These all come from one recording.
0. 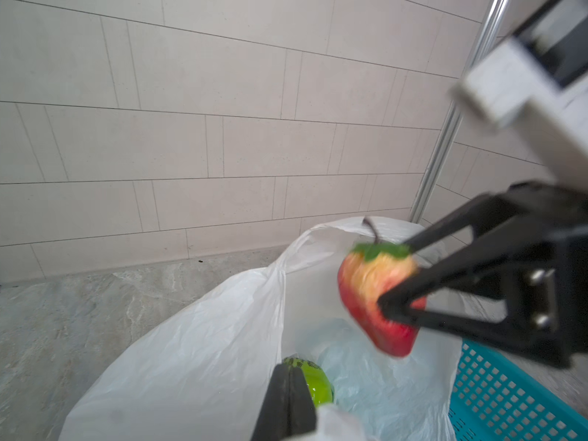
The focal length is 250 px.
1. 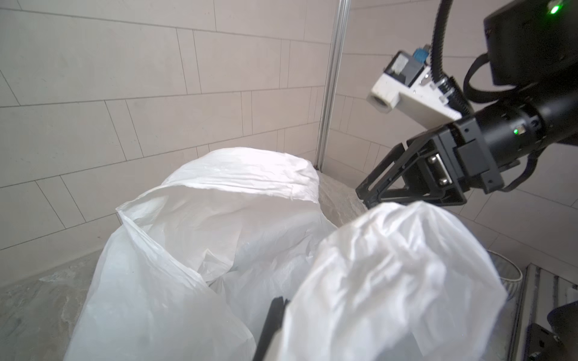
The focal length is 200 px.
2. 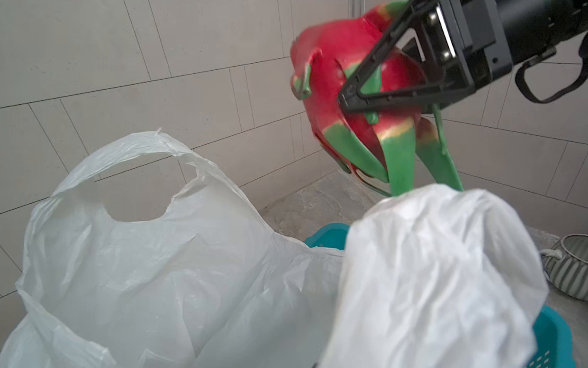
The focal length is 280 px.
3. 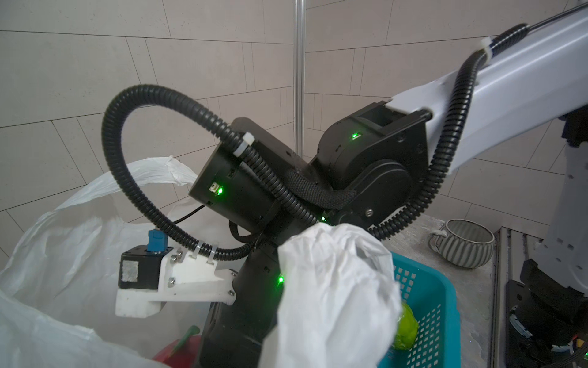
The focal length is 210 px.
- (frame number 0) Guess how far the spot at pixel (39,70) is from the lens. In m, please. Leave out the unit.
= 0.404
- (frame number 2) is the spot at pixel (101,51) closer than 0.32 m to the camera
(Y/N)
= N.
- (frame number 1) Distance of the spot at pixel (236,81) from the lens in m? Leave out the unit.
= 0.600
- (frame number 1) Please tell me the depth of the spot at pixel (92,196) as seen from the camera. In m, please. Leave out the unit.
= 0.488
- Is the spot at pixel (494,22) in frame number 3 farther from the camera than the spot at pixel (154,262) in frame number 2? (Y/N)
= Y.
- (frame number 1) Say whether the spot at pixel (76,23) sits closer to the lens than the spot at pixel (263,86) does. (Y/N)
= Y.
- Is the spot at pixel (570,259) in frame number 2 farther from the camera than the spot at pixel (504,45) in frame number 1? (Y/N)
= Y.
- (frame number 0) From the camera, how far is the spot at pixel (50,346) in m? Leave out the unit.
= 0.384
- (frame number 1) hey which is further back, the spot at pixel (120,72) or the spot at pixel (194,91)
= spot at pixel (194,91)
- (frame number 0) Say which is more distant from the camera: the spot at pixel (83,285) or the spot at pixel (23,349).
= spot at pixel (83,285)
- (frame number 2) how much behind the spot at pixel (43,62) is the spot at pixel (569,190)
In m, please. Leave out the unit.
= 0.084
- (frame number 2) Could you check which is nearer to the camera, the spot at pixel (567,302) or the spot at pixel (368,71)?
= spot at pixel (368,71)
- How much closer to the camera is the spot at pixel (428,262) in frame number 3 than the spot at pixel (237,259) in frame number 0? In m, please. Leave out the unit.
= 0.138
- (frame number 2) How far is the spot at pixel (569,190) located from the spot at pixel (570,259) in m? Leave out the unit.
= 0.246
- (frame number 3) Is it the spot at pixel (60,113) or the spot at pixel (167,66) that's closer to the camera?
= spot at pixel (60,113)
